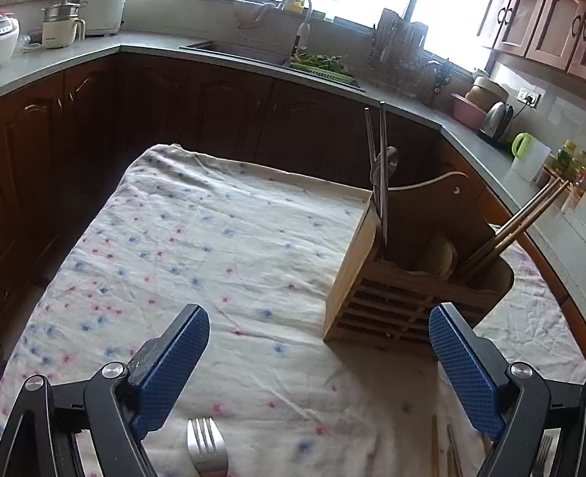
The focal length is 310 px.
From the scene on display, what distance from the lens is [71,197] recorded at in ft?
3.487

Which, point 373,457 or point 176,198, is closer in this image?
point 373,457

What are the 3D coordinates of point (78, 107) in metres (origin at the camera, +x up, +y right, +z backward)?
(0.473, -0.822, -0.904)

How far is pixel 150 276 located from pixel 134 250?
0.043 m

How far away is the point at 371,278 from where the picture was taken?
245 mm

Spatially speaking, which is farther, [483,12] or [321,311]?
[483,12]

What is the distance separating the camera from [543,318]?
0.405m

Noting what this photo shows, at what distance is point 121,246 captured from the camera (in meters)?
0.322

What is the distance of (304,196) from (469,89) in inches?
61.43

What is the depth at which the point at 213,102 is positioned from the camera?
115.6cm

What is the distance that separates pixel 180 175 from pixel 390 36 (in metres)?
1.343

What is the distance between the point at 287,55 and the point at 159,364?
1706mm

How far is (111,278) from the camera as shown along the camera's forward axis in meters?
0.286

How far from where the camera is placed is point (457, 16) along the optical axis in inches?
54.14

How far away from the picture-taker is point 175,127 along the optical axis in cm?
122.9

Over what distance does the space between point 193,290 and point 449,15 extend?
205.7 cm

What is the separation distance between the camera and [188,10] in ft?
4.388

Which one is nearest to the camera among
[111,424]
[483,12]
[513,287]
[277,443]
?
[111,424]

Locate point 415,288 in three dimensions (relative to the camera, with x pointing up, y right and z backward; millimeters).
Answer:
(-43, 101, -245)

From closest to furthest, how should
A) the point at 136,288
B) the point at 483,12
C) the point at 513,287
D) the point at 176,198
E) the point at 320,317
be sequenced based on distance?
the point at 136,288, the point at 320,317, the point at 176,198, the point at 513,287, the point at 483,12

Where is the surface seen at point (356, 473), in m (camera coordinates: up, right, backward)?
(-0.193, 0.047, -0.200)

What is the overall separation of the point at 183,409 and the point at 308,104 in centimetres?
115.2
